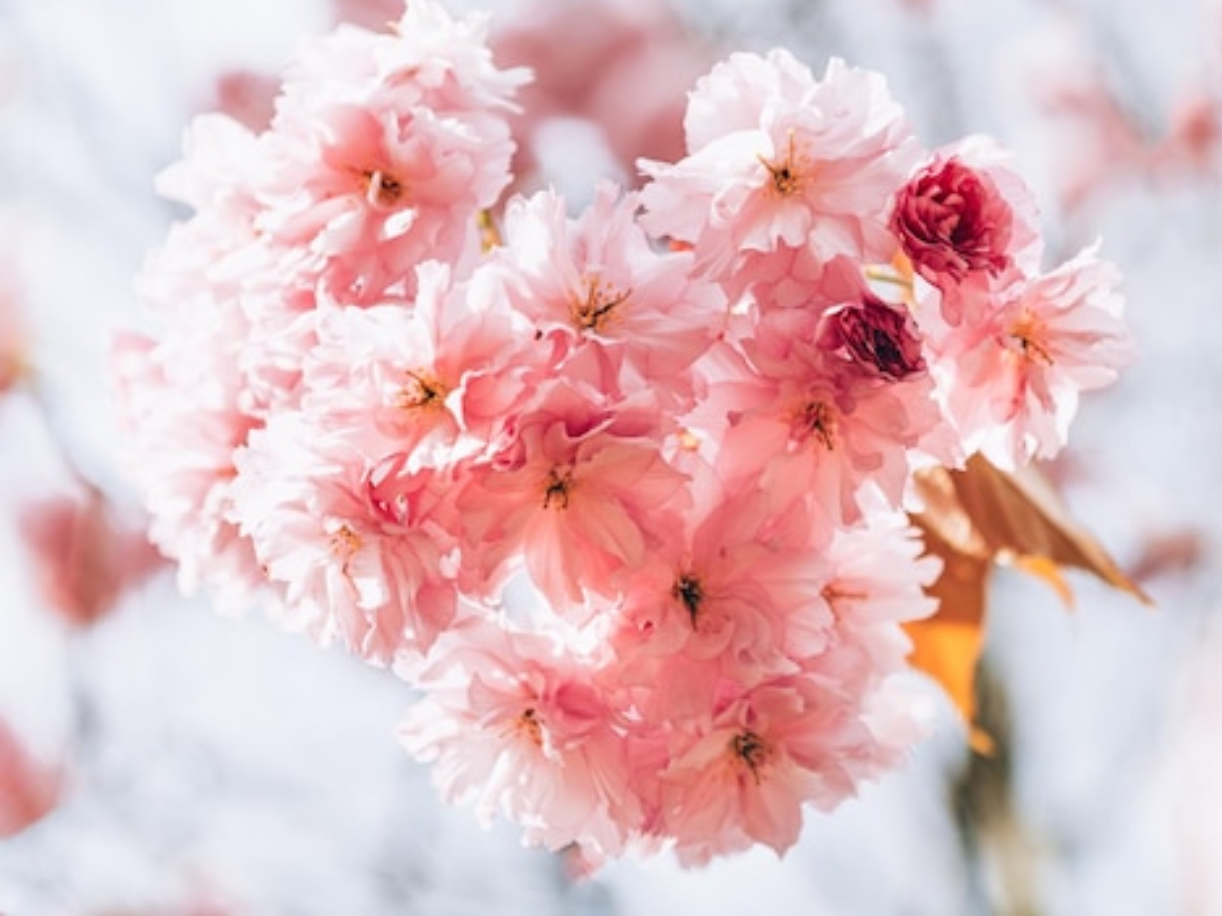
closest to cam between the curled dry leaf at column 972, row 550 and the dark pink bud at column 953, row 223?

the dark pink bud

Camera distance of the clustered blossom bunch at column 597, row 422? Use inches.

16.4 inches

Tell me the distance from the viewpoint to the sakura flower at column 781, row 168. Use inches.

16.7 inches

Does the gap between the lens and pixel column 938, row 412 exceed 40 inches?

no

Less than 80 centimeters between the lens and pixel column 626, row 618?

yes

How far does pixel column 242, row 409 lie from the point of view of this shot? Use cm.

46.4 centimeters

